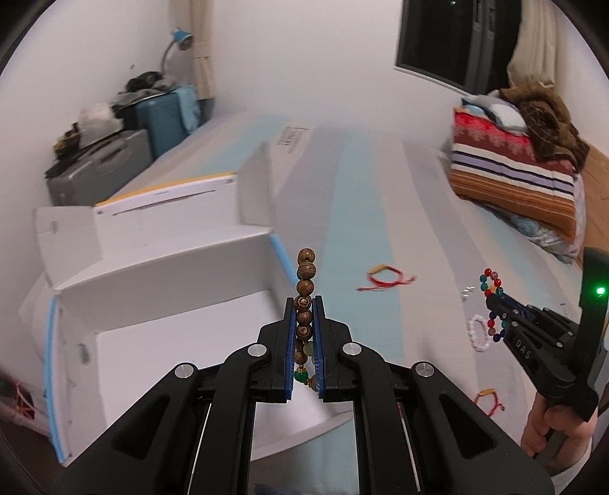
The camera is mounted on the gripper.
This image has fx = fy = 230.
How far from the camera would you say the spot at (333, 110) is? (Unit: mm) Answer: About 1056 millimeters.
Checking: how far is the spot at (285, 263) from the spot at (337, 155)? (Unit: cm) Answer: I get 74.2 centimeters.
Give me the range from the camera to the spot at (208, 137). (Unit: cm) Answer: Depth: 88.7 centimeters.
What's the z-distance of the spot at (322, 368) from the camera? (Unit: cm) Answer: It's roughly 7.1 centimeters from the lens.
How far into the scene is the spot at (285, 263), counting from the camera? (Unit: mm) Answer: About 265 millimeters from the camera.
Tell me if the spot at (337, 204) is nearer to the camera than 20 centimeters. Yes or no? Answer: No.
